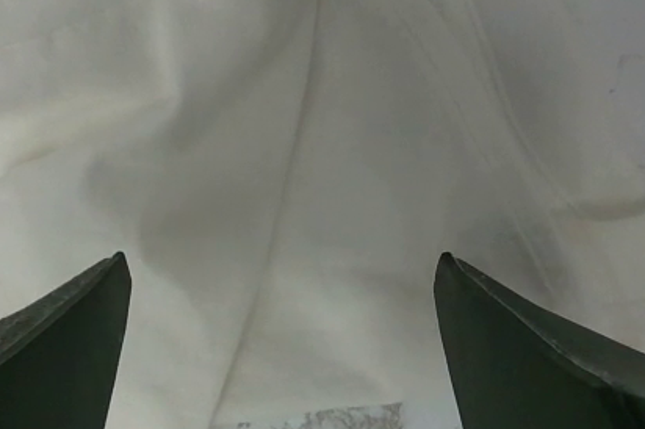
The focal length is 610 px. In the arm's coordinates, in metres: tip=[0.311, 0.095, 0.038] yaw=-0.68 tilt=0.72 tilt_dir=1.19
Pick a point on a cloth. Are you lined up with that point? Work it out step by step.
Cloth: pixel (91, 36)
Going straight down, the gripper lands at: (304, 243)
Error right in the image ≈ -0.059 m
Error up in the image ≈ 0.058 m
Image right, in the arm's axes = (cos(yaw), sin(yaw)) = (cos(-0.68), sin(-0.68)) = (0.778, -0.629)
Image up, in the arm's axes = (-sin(yaw), cos(yaw)) = (0.629, 0.778)
Move = error right × image right + error up × image up = -0.059 × (0.778, -0.629) + 0.058 × (0.629, 0.778) = (-0.009, 0.082) m
Goal = tip + move = (0.311, 0.095) + (-0.009, 0.082) = (0.302, 0.177) m
Length of the move = √((-0.009)² + 0.082²) = 0.082 m
Lined up (within 0.02 m)? 0.082 ≥ 0.02, so no
